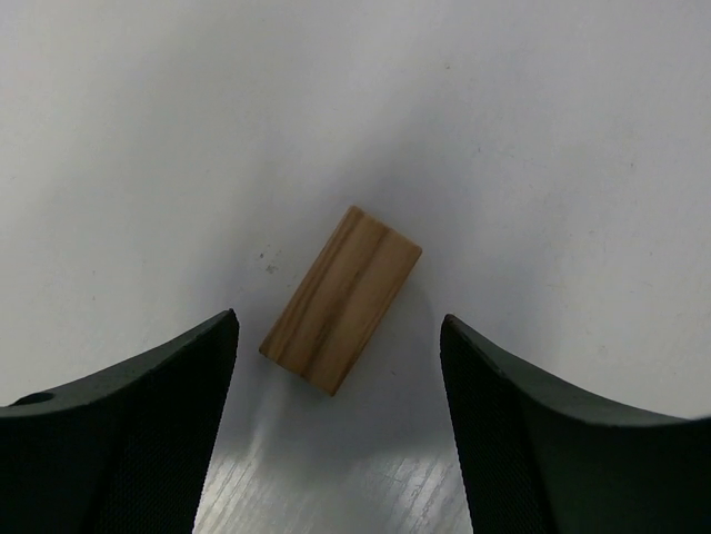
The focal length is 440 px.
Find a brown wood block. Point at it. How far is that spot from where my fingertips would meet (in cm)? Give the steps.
Where the fingertips would meet: at (336, 321), depth ≈ 14.9 cm
Brown wood block: at (317, 339), depth ≈ 14.7 cm
Ahead = object depth − fingertip depth = 14.7 − 14.9 = -0.2 cm
Right of the fingertips ≈ -0.6 cm
Down from the fingertips ≈ 0.6 cm
Straight-line distance = √(ahead² + right² + down²) = √((-0.2)² + (-0.6)² + 0.6²) = 0.9 cm
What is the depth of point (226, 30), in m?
0.17
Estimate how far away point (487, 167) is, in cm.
16.9
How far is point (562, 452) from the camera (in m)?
0.06
